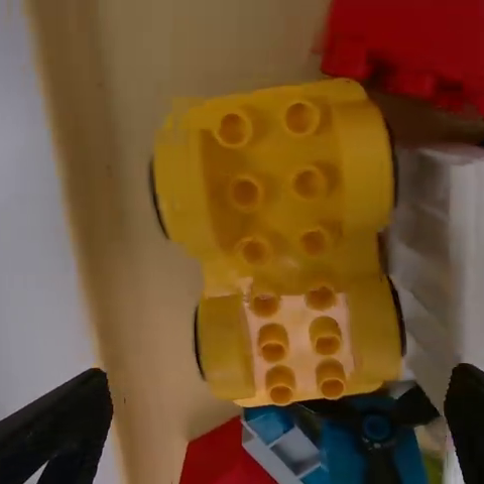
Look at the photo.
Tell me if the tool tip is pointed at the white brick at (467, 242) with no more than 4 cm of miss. nope
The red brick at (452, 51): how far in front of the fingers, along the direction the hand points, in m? I'd say 0.029 m.
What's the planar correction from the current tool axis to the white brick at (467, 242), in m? Aligning the claw with the white brick at (467, 242) in the gripper's frame takes 0.045 m right and 0.032 m up.
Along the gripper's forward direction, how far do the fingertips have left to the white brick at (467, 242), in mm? 15 mm forward.
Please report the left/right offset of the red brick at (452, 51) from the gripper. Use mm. 39 mm right to line up with the red brick at (452, 51).
